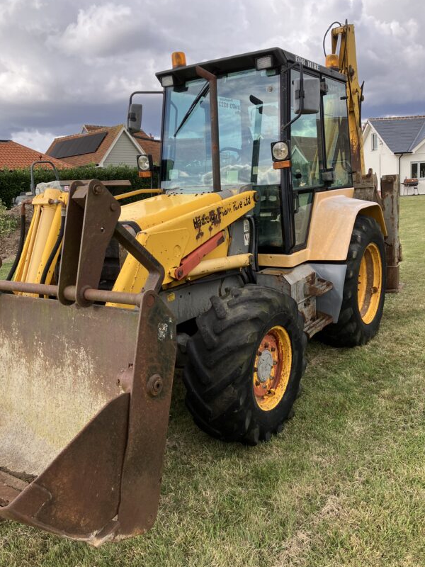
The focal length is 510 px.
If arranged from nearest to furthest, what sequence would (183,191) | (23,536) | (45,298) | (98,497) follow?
(98,497) < (23,536) < (45,298) < (183,191)

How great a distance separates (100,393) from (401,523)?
5.39 ft

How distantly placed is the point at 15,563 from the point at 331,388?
2.57m

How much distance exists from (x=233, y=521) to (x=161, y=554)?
409 mm

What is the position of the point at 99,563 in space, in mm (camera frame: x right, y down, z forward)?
(-529, 1313, 2385)

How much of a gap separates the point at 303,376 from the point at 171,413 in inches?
50.1

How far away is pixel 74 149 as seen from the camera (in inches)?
1242

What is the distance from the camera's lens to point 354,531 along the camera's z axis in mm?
2512

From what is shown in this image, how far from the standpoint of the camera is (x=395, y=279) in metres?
5.97

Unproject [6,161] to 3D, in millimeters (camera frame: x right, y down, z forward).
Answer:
(-9260, -5468, 22851)

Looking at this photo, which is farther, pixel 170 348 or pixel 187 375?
pixel 187 375

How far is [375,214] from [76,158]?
27.6m

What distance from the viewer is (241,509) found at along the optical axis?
2707 millimetres

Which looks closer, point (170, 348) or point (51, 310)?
point (170, 348)

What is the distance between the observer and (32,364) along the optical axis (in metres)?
2.83

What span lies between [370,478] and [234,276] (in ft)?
5.45

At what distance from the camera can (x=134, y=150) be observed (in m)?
30.6

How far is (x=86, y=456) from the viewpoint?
196 cm

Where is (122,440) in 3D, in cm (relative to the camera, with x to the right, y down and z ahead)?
(-37, 65, 211)

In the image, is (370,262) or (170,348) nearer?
(170,348)

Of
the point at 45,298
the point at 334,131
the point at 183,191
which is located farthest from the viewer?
the point at 334,131

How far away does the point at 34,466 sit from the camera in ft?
8.73

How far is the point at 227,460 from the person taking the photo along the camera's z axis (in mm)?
3136
